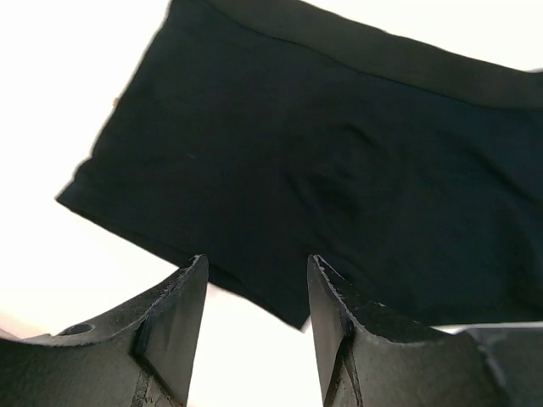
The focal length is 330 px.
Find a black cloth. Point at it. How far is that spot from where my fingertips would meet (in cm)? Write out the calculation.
Where the fingertips would meet: at (258, 260), depth ≈ 14.8 cm
Black cloth: at (280, 131), depth ≈ 24.4 cm
Ahead = object depth - fingertip depth = 24.4 - 14.8 = 9.6 cm
Right of the fingertips ≈ 1.1 cm
Down from the fingertips ≈ -7.9 cm
Distance = √(ahead² + right² + down²) = √(9.6² + 1.1² + (-7.9)²) = 12.5 cm
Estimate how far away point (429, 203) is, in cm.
25.8
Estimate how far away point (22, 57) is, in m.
0.220
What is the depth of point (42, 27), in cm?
22.4
